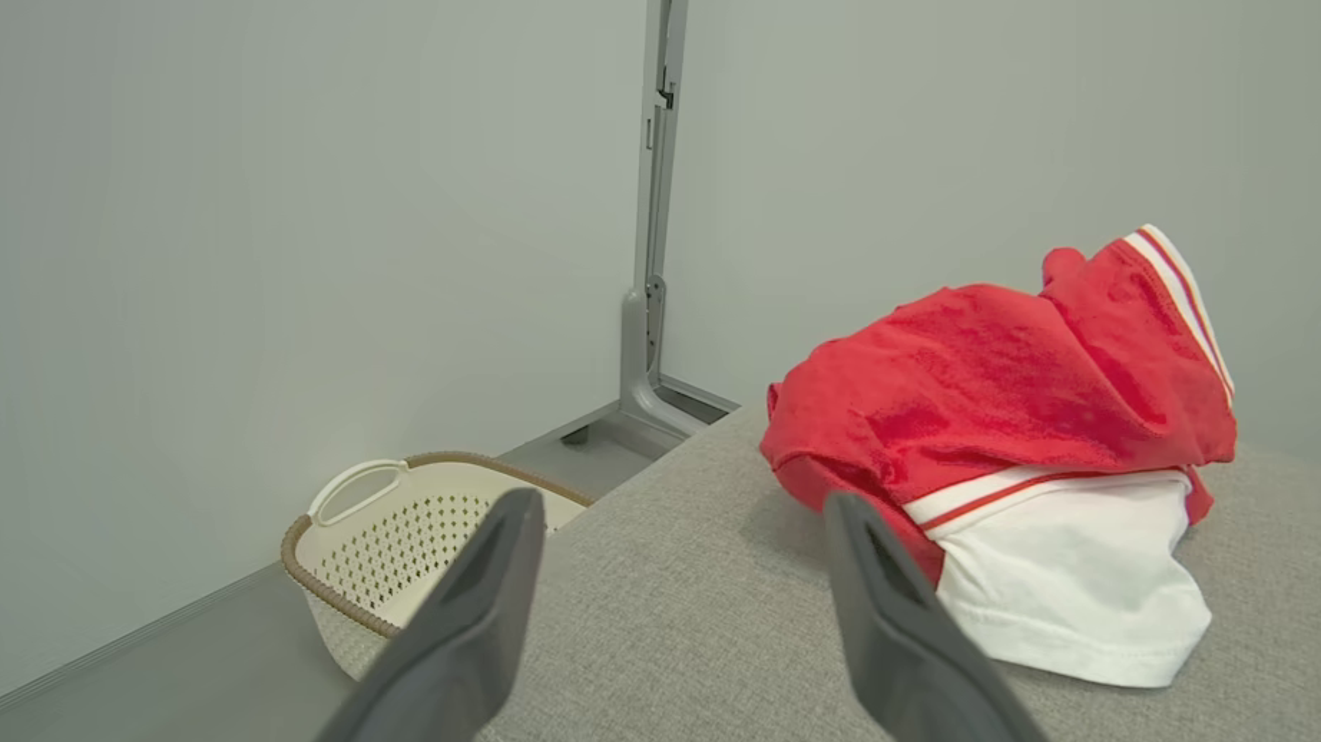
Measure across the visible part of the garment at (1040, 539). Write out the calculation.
Actual size ≈ 17.4 cm
Edges: (951, 290), (1091, 679)
Size in the image = sqrt((1091 - 951)^2 + (679 - 290)^2) = 413 px
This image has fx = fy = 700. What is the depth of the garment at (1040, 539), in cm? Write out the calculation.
Depth = focal length * actual size / size in the image = 700 * 17.4 / 413 = 29.5 cm
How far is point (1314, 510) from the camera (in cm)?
36.8
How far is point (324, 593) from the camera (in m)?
0.558
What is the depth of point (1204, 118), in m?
0.636
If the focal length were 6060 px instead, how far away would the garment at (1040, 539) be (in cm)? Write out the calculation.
Depth = focal length * actual size / size in the image = 6060 * 17.4 / 413 = 255.3 cm
